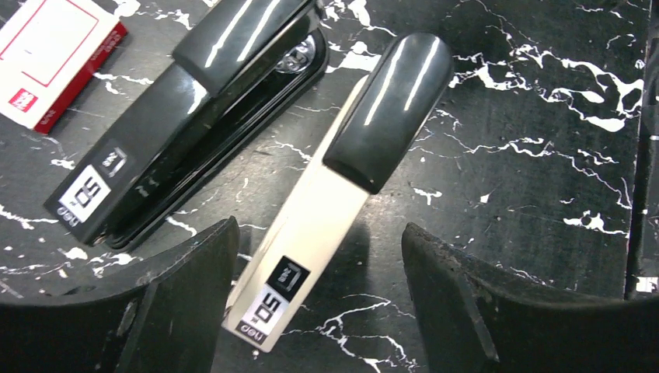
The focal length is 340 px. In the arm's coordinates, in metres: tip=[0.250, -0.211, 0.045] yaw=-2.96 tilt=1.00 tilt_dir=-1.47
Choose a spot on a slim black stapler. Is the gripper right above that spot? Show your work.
Slim black stapler: pixel (250, 56)
Where the gripper would land: (318, 229)
Gap right in the picture: about -0.030 m
Gap up in the picture: about 0.063 m
Picture right, in the arm's axes = (cos(yaw), sin(yaw)) = (cos(-2.96), sin(-2.96)) = (-0.984, -0.181)
Picture up, in the arm's axes = (-sin(yaw), cos(yaw)) = (0.181, -0.984)
Move = gap right * picture right + gap up * picture up = -0.030 * (-0.984, -0.181) + 0.063 * (0.181, -0.984) = (0.041, -0.057) m
Target = tip + move = (0.250, -0.211) + (0.041, -0.057) = (0.291, -0.268) m
Distance to move = sqrt(0.041^2 + (-0.057)^2) = 0.070 m
Lined up (within 0.02 m)? 0.070 >= 0.02, so no
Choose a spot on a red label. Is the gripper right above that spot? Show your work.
Red label: pixel (23, 99)
Where the gripper would land: (318, 229)
Gap right in the picture: about -0.138 m
Gap up in the picture: about 0.060 m
Picture right, in the arm's axes = (cos(yaw), sin(yaw)) = (cos(-2.96), sin(-2.96)) = (-0.984, -0.181)
Picture up, in the arm's axes = (-sin(yaw), cos(yaw)) = (0.181, -0.984)
Move = gap right * picture right + gap up * picture up = -0.138 * (-0.984, -0.181) + 0.060 * (0.181, -0.984) = (0.147, -0.034) m
Target = tip + move = (0.250, -0.211) + (0.147, -0.034) = (0.397, -0.245) m
Distance to move = sqrt(0.147^2 + (-0.034)^2) = 0.151 m
Lined up (within 0.02 m)? 0.151 >= 0.02, so no
